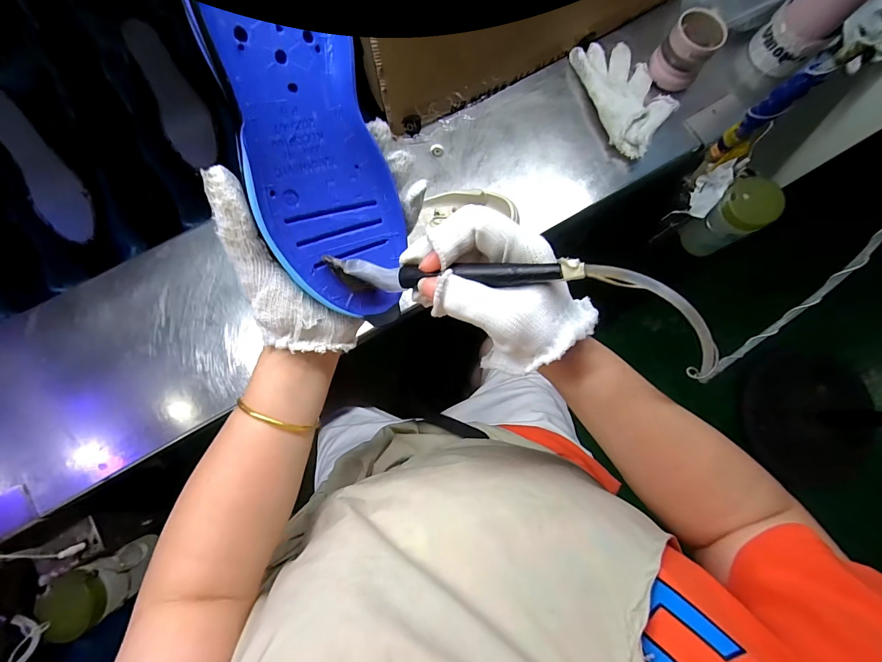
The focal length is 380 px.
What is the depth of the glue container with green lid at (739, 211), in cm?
61.4
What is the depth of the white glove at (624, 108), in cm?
52.9
